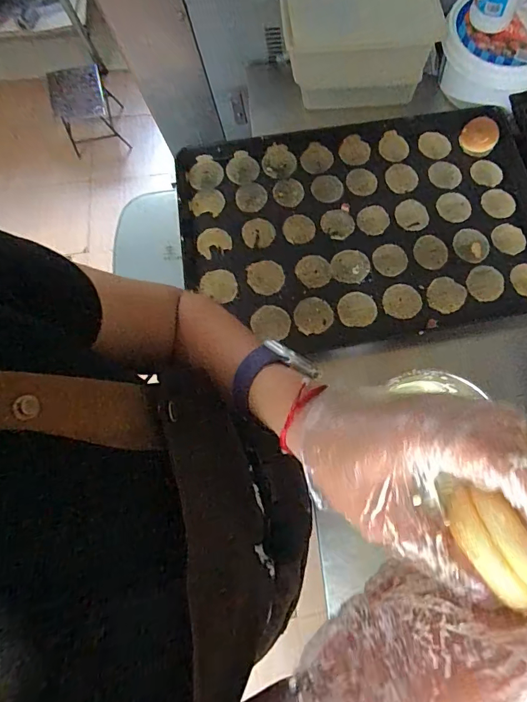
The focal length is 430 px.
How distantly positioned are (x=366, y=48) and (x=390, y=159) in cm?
18.5

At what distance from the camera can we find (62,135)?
1.696 metres

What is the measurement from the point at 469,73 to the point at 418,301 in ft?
1.457

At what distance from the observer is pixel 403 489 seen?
20.8 cm

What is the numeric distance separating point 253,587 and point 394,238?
1.756 ft

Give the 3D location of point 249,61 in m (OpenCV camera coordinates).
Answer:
(-0.023, -0.618, 0.835)

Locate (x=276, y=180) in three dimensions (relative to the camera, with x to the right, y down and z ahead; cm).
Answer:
(3.2, -31.4, 73.2)

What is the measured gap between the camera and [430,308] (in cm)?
64.0

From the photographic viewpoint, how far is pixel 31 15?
5.522 ft

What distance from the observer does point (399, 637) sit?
211mm

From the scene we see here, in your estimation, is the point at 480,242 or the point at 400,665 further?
the point at 480,242

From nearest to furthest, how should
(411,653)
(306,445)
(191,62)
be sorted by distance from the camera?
(411,653) < (306,445) < (191,62)

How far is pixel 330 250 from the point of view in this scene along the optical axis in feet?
2.239

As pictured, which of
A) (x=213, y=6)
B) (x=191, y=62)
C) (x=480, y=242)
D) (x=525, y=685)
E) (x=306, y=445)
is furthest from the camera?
(x=191, y=62)

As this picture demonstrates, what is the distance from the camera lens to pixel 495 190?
2.163ft

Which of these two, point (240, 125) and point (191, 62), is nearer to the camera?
point (191, 62)

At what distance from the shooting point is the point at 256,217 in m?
0.713

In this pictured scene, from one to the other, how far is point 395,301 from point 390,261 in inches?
2.76

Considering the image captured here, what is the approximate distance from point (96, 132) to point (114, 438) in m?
1.765

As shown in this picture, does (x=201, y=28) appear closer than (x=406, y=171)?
No

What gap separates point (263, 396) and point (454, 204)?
570mm

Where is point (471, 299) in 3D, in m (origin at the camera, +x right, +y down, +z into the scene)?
(0.343, -0.088, 0.633)

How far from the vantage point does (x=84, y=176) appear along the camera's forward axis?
5.739ft
